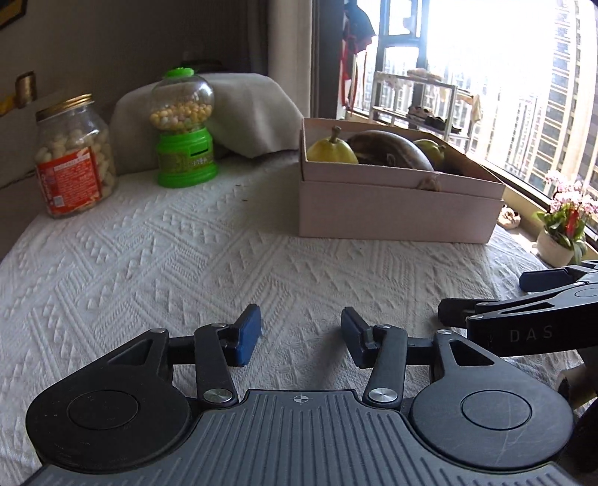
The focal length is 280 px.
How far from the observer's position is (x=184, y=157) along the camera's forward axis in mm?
303

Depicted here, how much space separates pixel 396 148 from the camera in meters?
0.27

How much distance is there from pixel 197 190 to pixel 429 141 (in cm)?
28.9

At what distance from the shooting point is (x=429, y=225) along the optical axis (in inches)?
9.05

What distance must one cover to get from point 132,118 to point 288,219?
273 mm

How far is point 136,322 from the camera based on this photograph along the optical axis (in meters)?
0.15

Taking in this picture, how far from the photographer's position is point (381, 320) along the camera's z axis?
16.7 cm

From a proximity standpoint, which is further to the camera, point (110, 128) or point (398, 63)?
point (398, 63)

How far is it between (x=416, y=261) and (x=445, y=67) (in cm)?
251.1

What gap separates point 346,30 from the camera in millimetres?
1118

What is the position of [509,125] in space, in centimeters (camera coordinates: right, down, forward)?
(160.5, -92.4, 153.2)

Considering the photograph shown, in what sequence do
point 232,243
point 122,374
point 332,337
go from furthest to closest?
point 232,243
point 332,337
point 122,374

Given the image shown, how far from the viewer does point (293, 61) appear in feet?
1.60

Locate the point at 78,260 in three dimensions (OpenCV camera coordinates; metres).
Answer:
(-0.201, 0.012, 0.196)

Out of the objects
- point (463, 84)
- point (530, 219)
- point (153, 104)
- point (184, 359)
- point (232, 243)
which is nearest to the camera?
point (184, 359)

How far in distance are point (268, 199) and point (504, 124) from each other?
2246 mm

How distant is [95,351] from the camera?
12.9 cm

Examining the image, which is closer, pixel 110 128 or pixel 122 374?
pixel 122 374

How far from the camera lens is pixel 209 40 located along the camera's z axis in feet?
2.93

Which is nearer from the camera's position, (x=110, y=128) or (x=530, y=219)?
(x=110, y=128)

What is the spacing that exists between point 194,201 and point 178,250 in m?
0.09

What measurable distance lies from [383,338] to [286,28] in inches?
23.23

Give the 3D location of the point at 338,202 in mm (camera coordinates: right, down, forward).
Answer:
(30, -35, 217)
